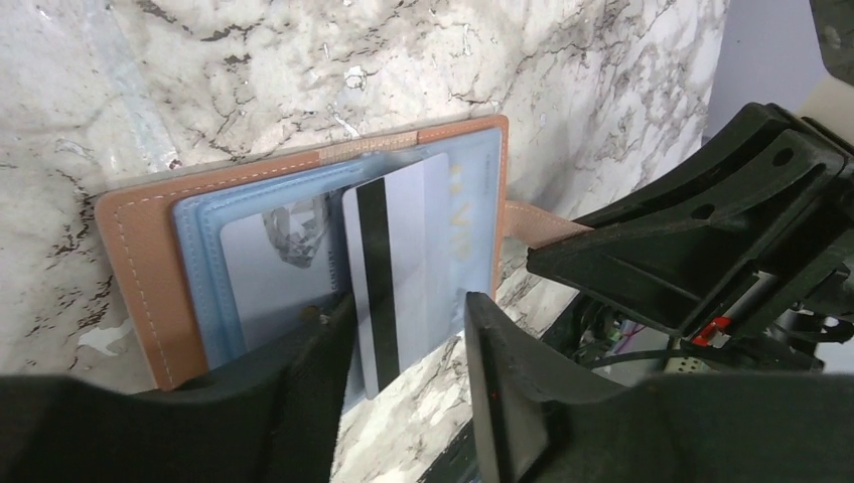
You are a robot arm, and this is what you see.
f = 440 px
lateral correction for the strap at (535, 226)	Right
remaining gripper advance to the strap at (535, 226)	67 mm
